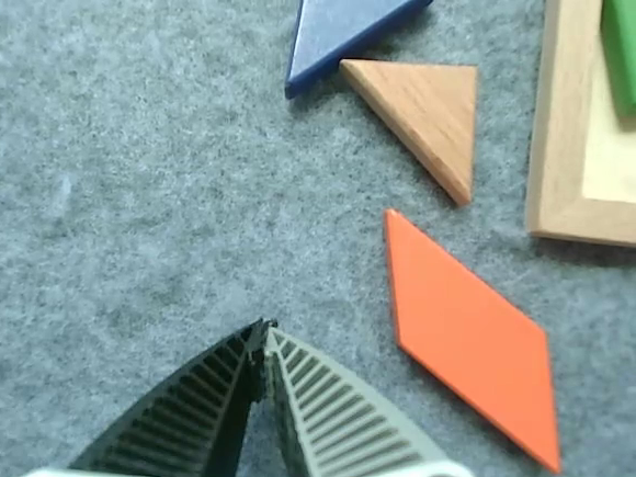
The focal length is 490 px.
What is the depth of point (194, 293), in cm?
13.3
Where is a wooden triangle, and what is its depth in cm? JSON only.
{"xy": [423, 103], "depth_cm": 12.4}
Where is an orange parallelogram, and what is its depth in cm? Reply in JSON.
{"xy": [473, 340], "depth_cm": 12.0}
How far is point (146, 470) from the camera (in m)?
0.082
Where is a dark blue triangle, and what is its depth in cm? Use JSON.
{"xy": [345, 27], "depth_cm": 12.5}
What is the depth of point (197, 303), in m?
0.133
